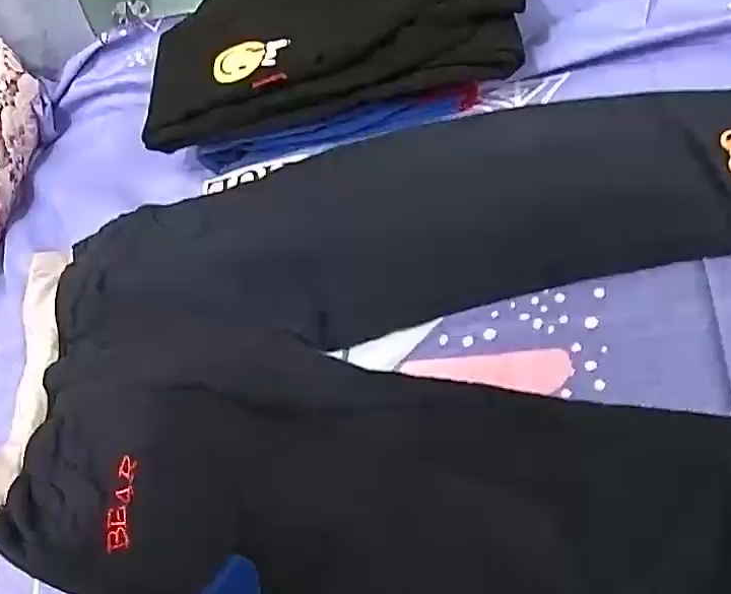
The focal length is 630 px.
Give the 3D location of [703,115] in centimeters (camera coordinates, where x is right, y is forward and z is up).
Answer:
(20.1, 33.7, 12.0)

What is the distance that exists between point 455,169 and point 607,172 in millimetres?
88

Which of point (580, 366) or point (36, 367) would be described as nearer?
point (580, 366)

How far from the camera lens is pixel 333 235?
1.201 ft

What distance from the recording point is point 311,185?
39.2 centimetres

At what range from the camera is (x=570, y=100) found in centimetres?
36.6

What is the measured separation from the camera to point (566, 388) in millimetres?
288

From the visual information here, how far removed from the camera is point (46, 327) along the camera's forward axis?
1.376 feet

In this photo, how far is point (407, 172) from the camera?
1.213 ft

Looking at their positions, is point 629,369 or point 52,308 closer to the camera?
point 629,369

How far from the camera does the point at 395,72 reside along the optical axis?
1.261 feet

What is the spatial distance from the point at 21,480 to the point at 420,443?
257 millimetres

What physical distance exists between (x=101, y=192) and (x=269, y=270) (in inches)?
9.42

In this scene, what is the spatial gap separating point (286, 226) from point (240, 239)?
33 mm

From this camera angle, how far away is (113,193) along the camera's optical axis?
504 millimetres

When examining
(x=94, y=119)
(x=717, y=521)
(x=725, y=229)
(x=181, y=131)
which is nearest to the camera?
(x=717, y=521)

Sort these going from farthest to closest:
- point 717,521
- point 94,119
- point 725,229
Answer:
point 94,119
point 725,229
point 717,521

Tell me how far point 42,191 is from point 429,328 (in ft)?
1.426

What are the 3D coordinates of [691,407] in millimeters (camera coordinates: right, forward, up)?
(150, 258, -50)

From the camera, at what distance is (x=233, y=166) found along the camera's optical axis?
17.88 inches

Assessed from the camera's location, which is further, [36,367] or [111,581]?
[36,367]

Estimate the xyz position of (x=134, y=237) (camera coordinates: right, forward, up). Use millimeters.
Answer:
(-168, 429, 46)

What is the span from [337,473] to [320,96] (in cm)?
23.9
